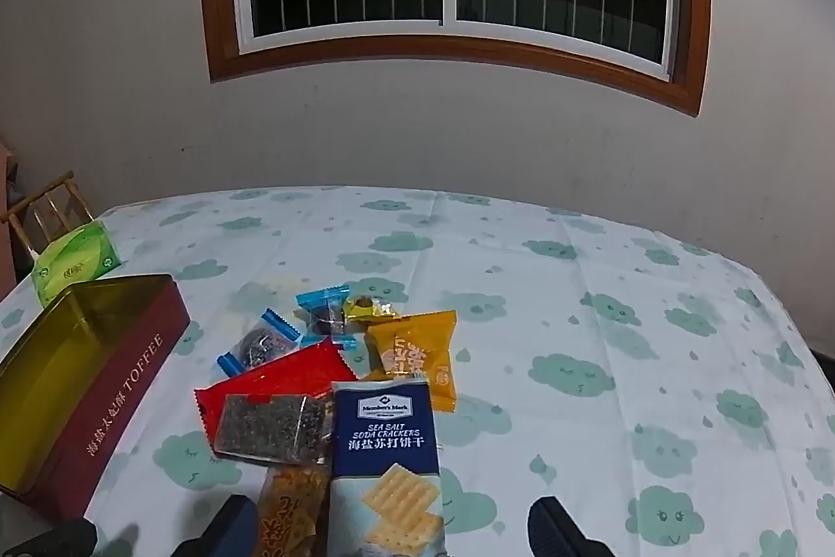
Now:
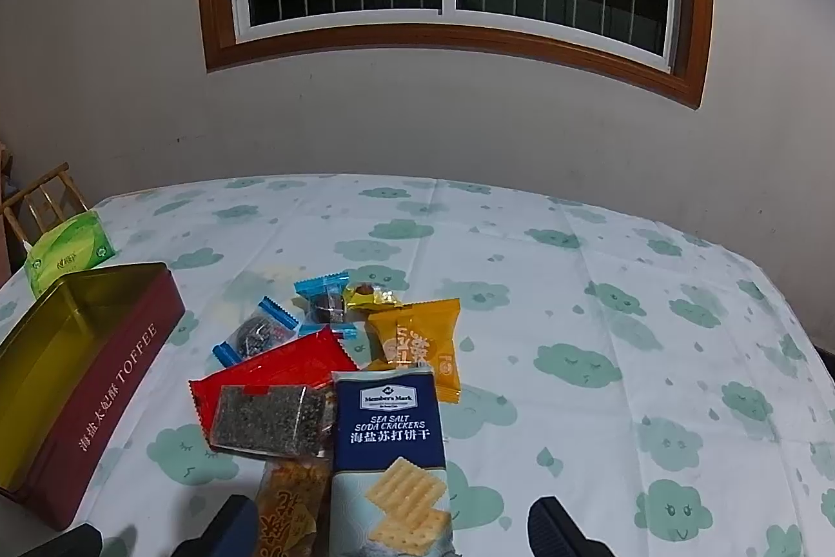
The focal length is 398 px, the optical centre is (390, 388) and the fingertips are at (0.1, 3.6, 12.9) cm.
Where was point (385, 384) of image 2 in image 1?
[382, 394]
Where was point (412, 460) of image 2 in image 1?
[407, 466]
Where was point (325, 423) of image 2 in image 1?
[325, 431]
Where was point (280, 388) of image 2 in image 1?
[282, 397]
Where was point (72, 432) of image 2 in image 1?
[80, 438]
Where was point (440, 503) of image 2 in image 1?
[433, 507]
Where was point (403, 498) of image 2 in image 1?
[398, 502]
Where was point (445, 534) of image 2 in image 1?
[438, 537]
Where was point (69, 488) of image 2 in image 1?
[77, 492]
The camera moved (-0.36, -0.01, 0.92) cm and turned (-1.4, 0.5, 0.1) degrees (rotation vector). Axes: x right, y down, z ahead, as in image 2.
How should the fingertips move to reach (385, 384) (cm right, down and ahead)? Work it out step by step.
Same point in image 1: (382, 394)
Lens distortion: small
Without the rotation = (382, 394) rotated by (1.4, -0.5, -0.1) degrees = (379, 384)
Parallax in x = 379 - 385 = -6 px, too small to triangulate
Estimated depth ≈ 21.5 cm
Right of the camera = (x - centre x) · depth / focal length = (385 - 390) · 21.5 / 398 = -0.3 cm
Down from the camera = (y - centre y) · depth / focal length = (384 - 388) · 21.5 / 398 = -0.2 cm
Offset = (right, down, depth) - fingertips = (-0.3, -0.2, 21.5) - (0.1, 3.6, 12.9) = (-0.4, -3.8, 8.6) cm
Between the fingers? no
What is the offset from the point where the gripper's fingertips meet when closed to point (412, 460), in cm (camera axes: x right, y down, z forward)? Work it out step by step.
Same point in image 1: (407, 466)
Lens distortion: small
Without the rotation = (407, 466) rotated by (1.4, -0.5, -0.1) degrees = (404, 456)
Parallax in x = 404 - 412 = -8 px, too small to triangulate
Estimated depth ≈ 18.5 cm
Right of the camera = (x - centre x) · depth / focal length = (412 - 390) · 18.5 / 398 = 1.0 cm
Down from the camera = (y - centre y) · depth / focal length = (460 - 388) · 18.5 / 398 = 3.3 cm
Offset = (right, down, depth) - fingertips = (1.0, 3.3, 18.5) - (0.1, 3.6, 12.9) = (0.9, -0.3, 5.6) cm
Between the fingers? no
